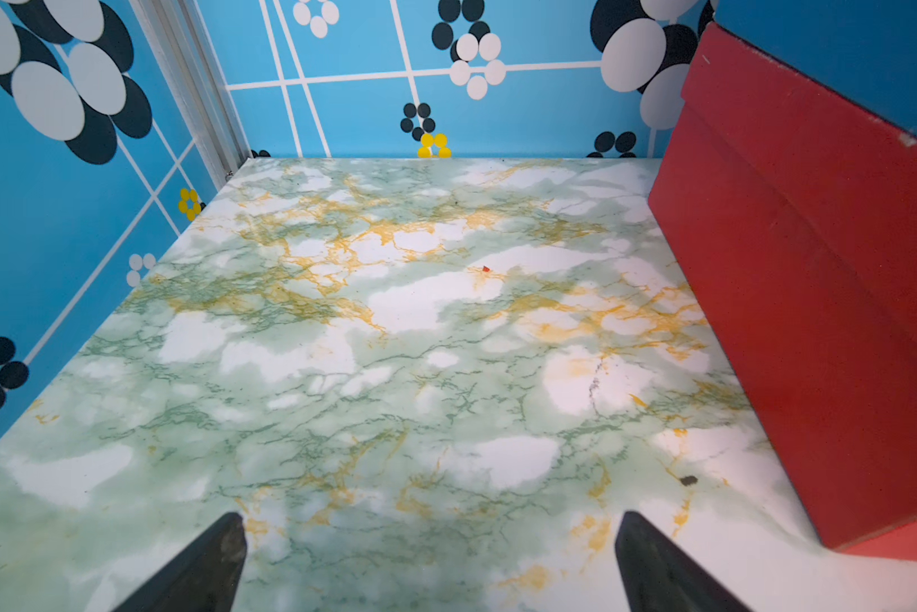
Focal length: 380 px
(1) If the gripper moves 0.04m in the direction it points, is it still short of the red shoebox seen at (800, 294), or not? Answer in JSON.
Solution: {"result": true}
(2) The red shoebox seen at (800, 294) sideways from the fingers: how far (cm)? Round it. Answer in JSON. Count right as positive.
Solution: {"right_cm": 17}
